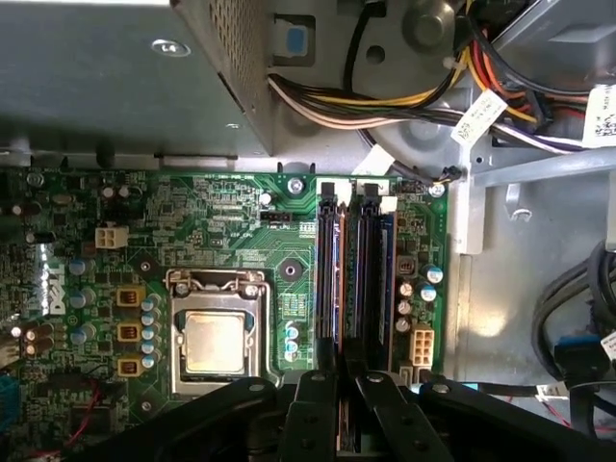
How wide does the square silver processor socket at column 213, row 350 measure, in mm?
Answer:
31 mm.
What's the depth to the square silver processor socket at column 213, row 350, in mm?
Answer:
195 mm.
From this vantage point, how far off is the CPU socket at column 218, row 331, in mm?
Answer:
194 mm.
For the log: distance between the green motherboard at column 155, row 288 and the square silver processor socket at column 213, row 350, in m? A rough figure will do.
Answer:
0.04 m.
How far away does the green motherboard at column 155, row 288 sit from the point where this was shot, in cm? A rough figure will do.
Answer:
20 cm.
